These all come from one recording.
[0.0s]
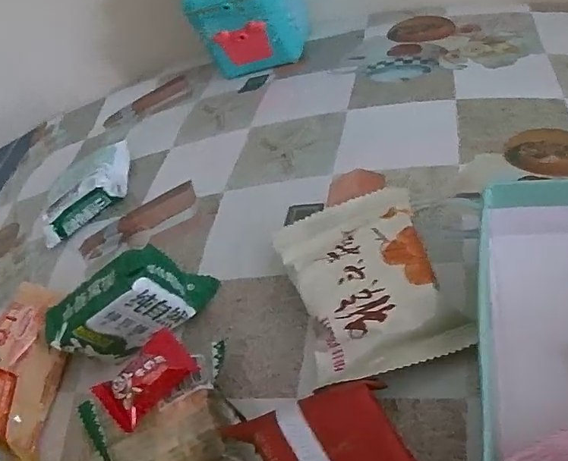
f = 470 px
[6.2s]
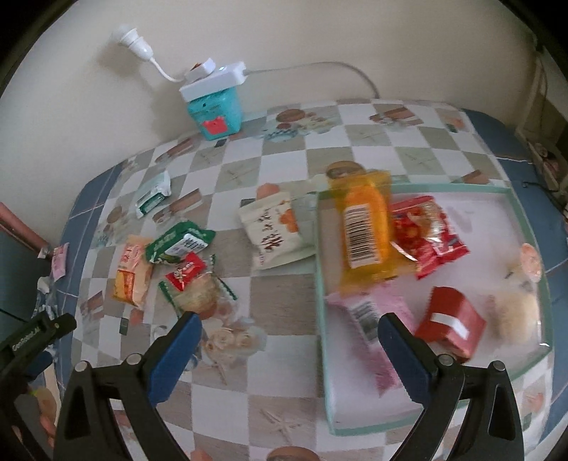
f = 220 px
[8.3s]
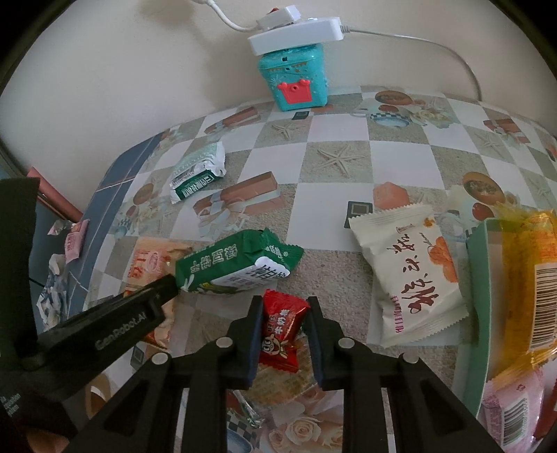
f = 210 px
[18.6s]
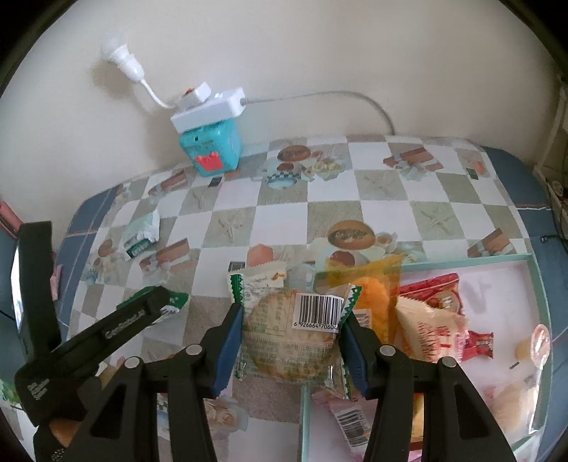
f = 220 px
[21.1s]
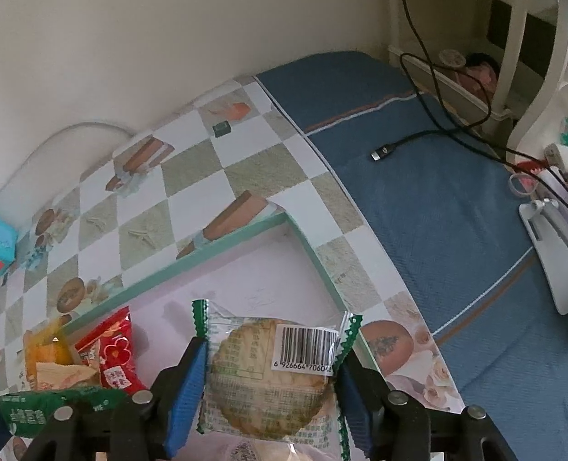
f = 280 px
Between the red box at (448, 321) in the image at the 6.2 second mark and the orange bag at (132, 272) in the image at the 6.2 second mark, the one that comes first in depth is the red box.
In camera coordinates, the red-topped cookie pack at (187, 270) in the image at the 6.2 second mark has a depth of 0.208 meters.
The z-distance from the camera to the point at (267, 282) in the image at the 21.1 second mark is 0.209 meters.
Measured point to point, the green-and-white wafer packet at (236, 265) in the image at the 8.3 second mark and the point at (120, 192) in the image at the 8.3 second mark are 0.376 meters apart.
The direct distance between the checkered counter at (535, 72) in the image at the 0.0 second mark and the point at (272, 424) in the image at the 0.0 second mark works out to 0.267 meters.
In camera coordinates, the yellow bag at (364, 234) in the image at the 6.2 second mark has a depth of 0.165 meters.
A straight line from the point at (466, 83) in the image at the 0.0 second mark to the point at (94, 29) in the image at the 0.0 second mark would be 0.375 meters long.
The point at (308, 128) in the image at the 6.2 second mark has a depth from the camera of 0.320 meters.
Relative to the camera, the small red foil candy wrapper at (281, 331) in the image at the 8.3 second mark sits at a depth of 0.101 meters.
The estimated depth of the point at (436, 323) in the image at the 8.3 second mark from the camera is 0.095 meters.
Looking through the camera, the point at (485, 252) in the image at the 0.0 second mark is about 0.154 meters away.
